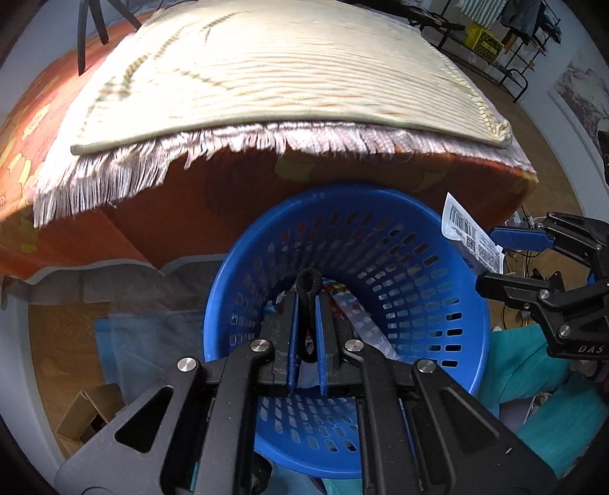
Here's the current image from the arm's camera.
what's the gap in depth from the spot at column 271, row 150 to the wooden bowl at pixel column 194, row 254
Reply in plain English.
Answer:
I can't find the wooden bowl in this picture.
Farther one, the bed at pixel column 267, row 178 or the spot at column 383, row 285? Reply in plain English.
Answer:
Comparing the spot at column 383, row 285 and the bed at pixel column 267, row 178, the more distant object is the spot at column 383, row 285.
Along the viewing direction, how far away is the spot at column 121, row 305? Reply in plain English.
Answer:
Relative to the camera, the spot at column 121, row 305 sits at a depth of 34.1 centimeters.
